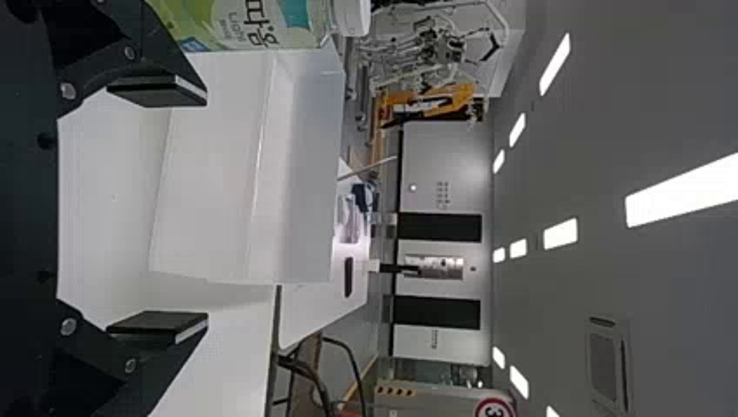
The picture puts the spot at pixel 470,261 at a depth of 7.74 metres.
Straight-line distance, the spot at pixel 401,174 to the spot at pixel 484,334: 3.69 metres.
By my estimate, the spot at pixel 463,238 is 7.68 metres from the camera.
